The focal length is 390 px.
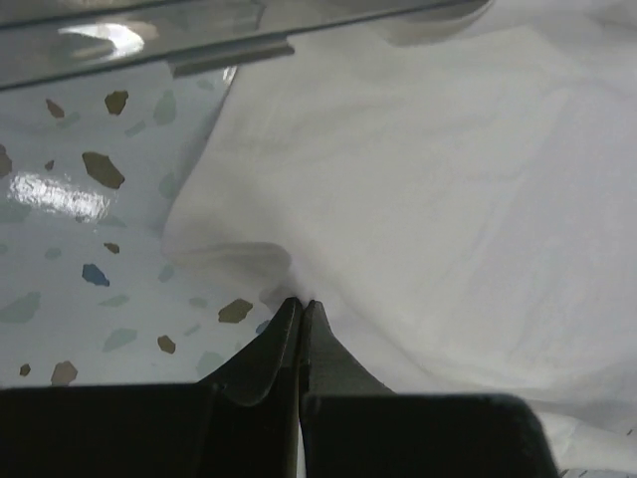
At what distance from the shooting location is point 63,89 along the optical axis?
0.558 feet

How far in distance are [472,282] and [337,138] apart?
164 millimetres

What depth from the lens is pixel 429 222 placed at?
27.1cm

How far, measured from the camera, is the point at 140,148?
18.9 centimetres

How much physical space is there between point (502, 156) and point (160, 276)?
0.24m

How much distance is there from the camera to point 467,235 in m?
0.29

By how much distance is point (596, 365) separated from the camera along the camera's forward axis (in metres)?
0.42

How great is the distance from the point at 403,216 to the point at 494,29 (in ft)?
0.44

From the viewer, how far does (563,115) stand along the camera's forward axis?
0.932ft

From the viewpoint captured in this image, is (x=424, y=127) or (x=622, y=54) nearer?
(x=424, y=127)

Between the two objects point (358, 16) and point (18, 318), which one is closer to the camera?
point (358, 16)

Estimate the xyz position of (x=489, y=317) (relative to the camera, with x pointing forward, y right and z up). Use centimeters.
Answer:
(32.7, 13.9, -6.3)

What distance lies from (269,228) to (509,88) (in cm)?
18.6

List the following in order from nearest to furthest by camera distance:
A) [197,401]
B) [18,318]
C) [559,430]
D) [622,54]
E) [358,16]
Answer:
[197,401] → [358,16] → [18,318] → [622,54] → [559,430]

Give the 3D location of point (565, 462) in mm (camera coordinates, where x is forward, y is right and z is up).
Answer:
(450, 283, -258)

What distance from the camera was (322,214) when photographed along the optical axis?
0.24m

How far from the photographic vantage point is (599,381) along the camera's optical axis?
1.432 feet

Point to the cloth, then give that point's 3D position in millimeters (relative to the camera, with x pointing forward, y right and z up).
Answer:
[418,179], at (255, 62, 41)
